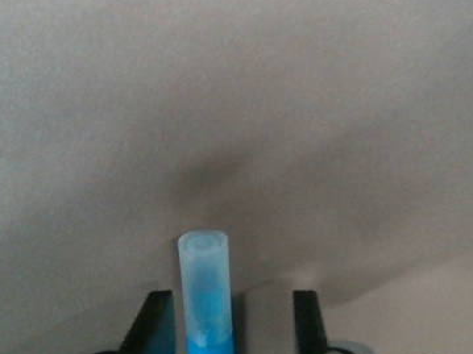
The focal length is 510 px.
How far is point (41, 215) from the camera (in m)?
0.160
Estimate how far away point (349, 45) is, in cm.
14.6
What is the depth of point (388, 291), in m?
0.173
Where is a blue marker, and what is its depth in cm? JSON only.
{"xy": [203, 249], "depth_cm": 15.5}
